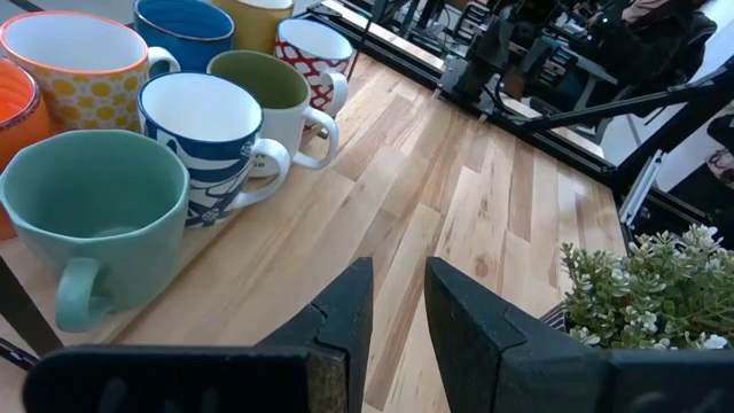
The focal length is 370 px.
Q: Which direction along the image's vertical axis must the gripper shift to point at the coffee mugs near (202, 121)?
A: Needs to go up.
Q: At what distance from the camera does the coffee mugs near (202, 121) appear?
A: 25.9 cm, roughly.
Q: How should I move, left or right, to get my gripper in line with the coffee mugs near (202, 121)?
A: left
